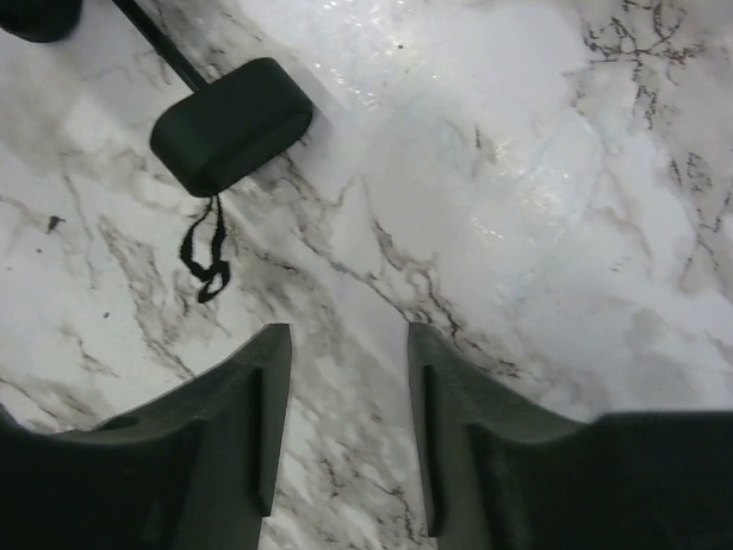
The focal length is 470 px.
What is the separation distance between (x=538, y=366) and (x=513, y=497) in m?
0.140

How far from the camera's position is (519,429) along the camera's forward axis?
6.7 cm

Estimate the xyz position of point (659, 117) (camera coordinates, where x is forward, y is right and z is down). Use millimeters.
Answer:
(158, 101, -54)

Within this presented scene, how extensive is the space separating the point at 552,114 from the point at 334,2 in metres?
0.089

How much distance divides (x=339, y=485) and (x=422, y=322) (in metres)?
0.086

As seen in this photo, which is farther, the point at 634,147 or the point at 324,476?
the point at 324,476

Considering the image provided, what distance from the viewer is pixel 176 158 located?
0.501 ft

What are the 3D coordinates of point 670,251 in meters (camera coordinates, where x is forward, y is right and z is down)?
(0.166, 0.110, -0.008)

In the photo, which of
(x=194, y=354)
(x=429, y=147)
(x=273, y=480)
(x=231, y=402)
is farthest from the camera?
(x=194, y=354)

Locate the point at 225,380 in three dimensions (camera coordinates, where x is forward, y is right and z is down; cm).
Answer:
(9.6, -2.9, 2.2)

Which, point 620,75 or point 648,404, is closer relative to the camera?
point 620,75

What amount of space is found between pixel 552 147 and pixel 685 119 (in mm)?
44

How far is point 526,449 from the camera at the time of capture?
4.6 cm

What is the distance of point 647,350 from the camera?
0.573ft

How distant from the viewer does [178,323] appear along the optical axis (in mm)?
208

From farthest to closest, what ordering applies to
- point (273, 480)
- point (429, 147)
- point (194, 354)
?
point (194, 354)
point (429, 147)
point (273, 480)

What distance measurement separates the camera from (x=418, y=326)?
173 millimetres

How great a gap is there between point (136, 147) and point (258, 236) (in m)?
0.064

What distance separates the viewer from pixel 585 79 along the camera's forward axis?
16.0cm

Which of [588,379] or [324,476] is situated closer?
[588,379]

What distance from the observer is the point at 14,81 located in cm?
20.0

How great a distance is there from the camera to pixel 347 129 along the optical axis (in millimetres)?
178

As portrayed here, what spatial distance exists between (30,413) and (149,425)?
0.218m
